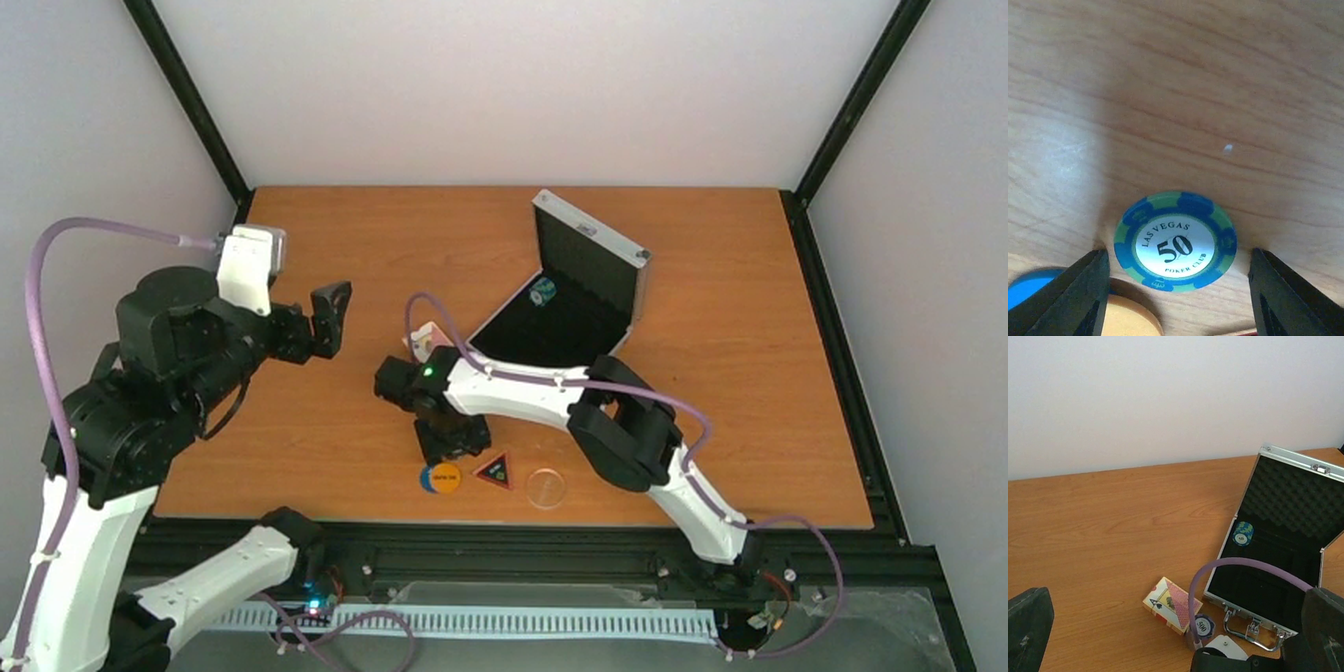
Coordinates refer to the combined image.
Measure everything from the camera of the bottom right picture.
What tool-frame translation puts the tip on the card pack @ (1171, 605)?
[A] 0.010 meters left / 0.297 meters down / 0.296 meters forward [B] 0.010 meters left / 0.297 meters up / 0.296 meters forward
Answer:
A
